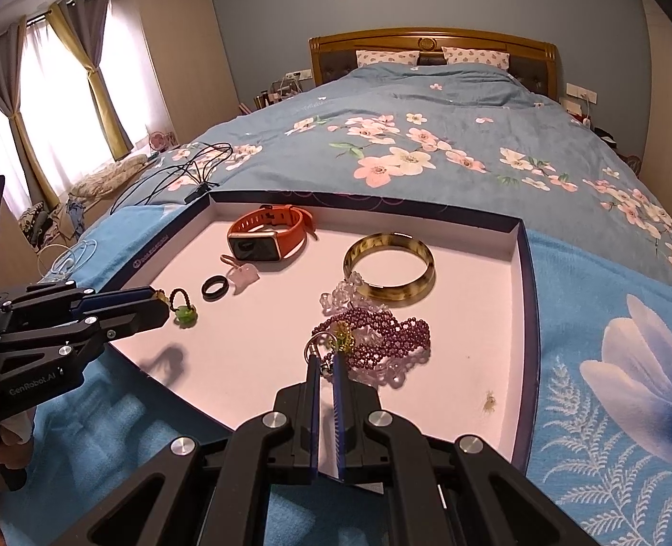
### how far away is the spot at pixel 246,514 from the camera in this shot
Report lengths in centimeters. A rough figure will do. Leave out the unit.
4

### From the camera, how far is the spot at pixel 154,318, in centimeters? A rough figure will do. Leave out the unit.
15

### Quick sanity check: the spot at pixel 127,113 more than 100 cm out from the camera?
Yes.

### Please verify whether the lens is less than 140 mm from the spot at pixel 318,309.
No.

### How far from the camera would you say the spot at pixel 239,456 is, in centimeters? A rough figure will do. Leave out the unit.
6

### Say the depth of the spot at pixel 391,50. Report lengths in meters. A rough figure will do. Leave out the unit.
1.55

